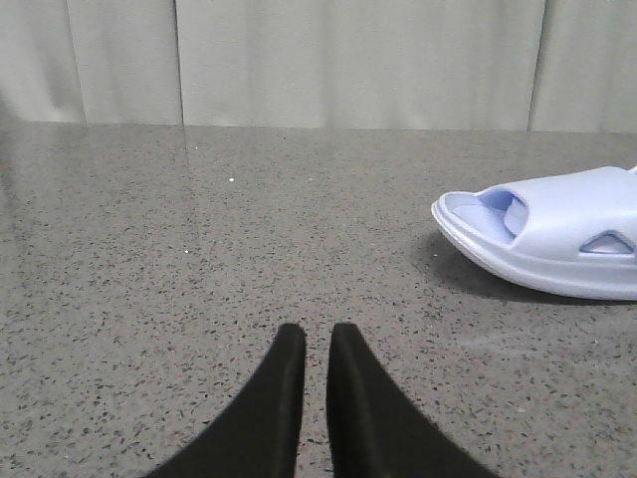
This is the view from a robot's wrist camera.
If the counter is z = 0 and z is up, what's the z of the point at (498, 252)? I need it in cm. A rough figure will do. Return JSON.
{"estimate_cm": 2}
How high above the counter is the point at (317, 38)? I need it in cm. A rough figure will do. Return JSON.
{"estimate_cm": 11}
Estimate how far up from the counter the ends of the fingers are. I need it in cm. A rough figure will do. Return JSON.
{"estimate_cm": 8}
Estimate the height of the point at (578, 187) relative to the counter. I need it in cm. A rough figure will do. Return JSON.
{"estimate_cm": 5}
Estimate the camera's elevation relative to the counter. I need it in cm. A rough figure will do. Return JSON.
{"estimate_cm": 16}
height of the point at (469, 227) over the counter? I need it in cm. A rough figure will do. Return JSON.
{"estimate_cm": 3}
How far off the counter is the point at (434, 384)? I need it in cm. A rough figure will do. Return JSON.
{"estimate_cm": 0}
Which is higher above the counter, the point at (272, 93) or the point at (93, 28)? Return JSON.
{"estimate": "point at (93, 28)"}
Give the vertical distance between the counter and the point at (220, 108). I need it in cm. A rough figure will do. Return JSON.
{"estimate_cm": 2}
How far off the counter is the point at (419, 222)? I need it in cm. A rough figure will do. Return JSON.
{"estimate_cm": 0}
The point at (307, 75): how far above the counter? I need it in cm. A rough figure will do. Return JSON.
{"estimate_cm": 6}
